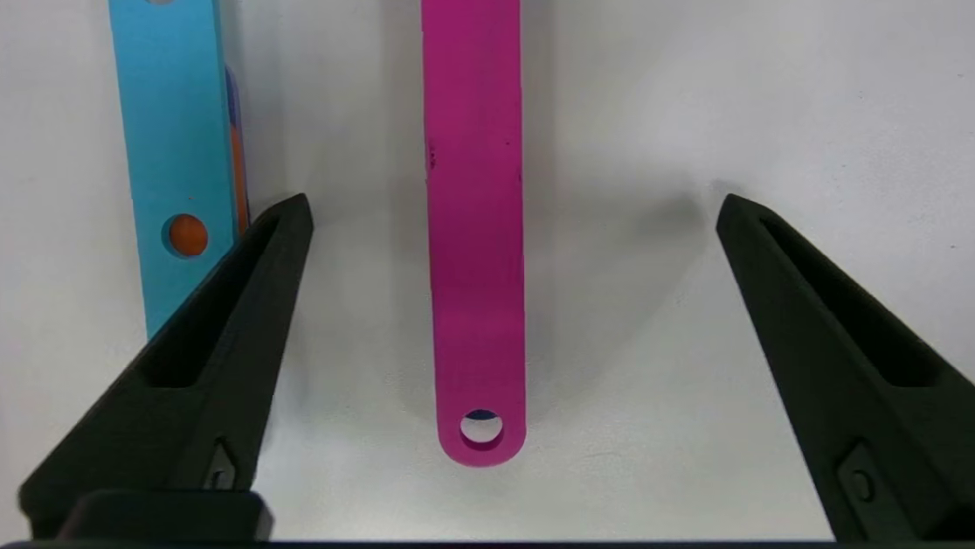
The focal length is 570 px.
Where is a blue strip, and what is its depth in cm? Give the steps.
Location: (171, 138)
Opposite edges: (124, 134), (230, 122)
Apparent size = sqrt((230 - 124)^2 + (134 - 122)^2) = 107 px
Real size: about 2.1 cm
Distance = focal length * real size / apparent size = 570 * 2.1 / 107 = 11.2 cm
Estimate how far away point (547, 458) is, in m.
0.137
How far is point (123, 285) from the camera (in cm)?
12.9
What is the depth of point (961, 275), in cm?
13.4
